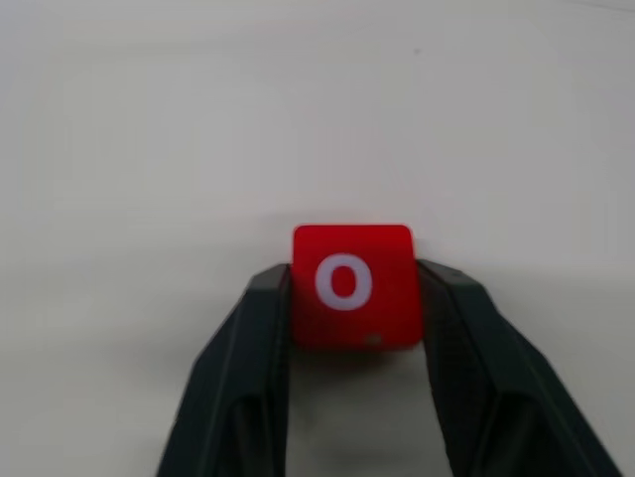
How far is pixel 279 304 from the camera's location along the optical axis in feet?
0.242

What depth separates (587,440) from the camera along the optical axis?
2.21 inches

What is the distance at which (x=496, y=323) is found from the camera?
68mm

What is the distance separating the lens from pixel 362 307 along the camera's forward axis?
9.0 cm

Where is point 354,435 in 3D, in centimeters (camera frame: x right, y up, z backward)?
(0.9, -4.4, -8.8)

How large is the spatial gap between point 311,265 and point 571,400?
0.055m

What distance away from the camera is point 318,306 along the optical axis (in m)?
0.090

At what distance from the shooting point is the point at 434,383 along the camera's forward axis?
0.264ft

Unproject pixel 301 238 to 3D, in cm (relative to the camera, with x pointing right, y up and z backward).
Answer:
(-0.3, 0.0, -9.5)

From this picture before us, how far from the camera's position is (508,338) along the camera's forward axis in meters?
0.066

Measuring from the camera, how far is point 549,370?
64 mm

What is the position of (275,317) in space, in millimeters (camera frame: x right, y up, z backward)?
(-7, -14, -70)

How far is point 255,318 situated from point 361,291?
3.0 centimetres

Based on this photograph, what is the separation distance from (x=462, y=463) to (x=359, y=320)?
0.034 meters

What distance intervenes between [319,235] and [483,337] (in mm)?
44

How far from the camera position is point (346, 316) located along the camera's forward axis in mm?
90

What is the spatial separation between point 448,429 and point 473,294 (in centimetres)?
2.6
